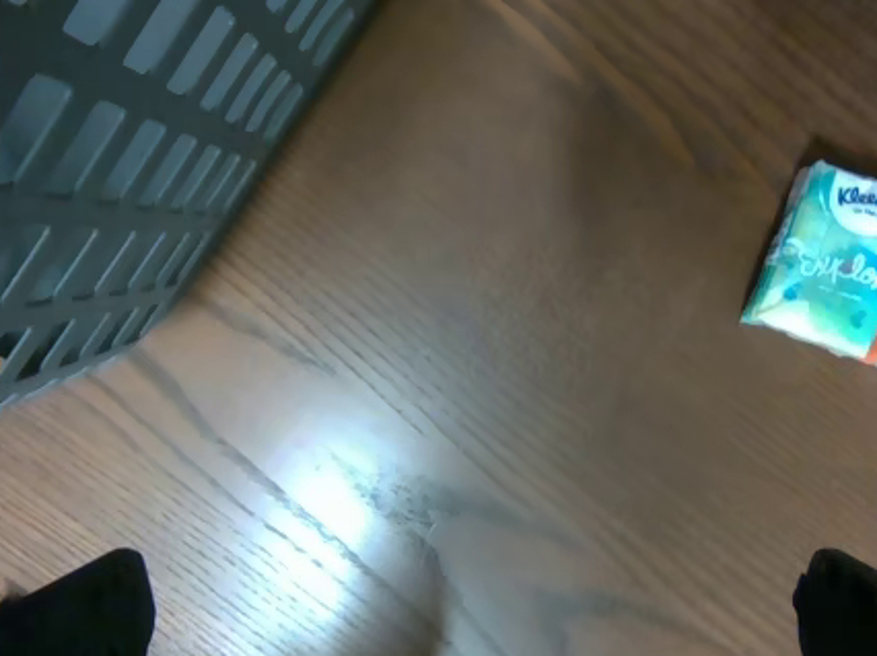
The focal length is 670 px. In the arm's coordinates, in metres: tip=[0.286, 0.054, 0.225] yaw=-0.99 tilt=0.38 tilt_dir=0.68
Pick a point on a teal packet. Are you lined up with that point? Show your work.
Teal packet: pixel (855, 221)
Going straight down, the gripper lands at: (484, 386)
Offset right in the image: about 0.156 m
Offset up in the image: about 0.078 m
Image right, in the arm's axes = (cos(yaw), sin(yaw)) = (cos(-0.99), sin(-0.99)) = (0.549, -0.836)
Image up, in the arm's axes = (-sin(yaw), cos(yaw)) = (0.836, 0.549)
Move = offset right * image right + offset up * image up = 0.156 * (0.549, -0.836) + 0.078 * (0.836, 0.549) = (0.151, -0.088) m
New position = tip + move = (0.286, 0.054) + (0.151, -0.088) = (0.437, -0.034) m
Distance to move = sqrt(0.151^2 + (-0.088)^2) = 0.175 m
Lined up (within 0.02 m)? 0.175 >= 0.02, so no
